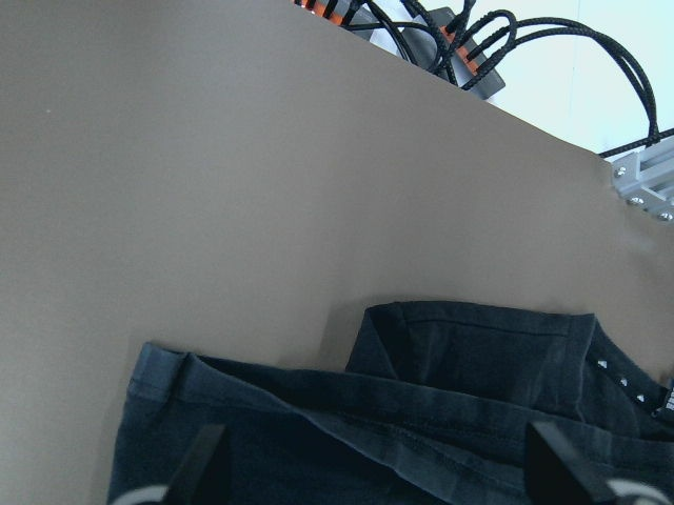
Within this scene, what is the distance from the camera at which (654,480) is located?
317 mm

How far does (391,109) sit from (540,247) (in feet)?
0.463

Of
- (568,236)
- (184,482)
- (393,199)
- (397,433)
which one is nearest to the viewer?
(184,482)

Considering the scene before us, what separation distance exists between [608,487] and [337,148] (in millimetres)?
235

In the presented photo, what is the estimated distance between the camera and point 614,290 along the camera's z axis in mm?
358

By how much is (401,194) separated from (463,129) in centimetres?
7.4

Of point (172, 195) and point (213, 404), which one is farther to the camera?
point (172, 195)

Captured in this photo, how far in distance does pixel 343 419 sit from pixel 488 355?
0.106 m

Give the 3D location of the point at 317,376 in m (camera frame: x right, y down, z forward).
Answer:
(-0.010, 0.063, 0.253)

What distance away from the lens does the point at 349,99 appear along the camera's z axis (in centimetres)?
31.3

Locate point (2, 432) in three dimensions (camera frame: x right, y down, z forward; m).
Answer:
(-0.137, 0.073, 0.200)

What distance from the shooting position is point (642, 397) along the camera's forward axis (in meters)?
0.337

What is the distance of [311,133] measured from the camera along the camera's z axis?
11.72 inches

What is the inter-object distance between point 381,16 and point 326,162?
15.0 centimetres

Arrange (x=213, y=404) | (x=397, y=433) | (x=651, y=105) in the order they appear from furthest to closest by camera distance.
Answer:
(x=651, y=105)
(x=397, y=433)
(x=213, y=404)

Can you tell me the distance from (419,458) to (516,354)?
0.316 ft

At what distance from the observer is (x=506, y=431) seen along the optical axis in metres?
0.287

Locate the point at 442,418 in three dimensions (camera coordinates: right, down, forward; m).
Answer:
(0.059, 0.091, 0.274)

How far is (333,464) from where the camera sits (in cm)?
24.6

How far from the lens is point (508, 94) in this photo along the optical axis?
1.511 feet

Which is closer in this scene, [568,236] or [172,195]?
[172,195]

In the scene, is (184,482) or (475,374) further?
(475,374)

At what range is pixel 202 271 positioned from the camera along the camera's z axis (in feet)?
0.825
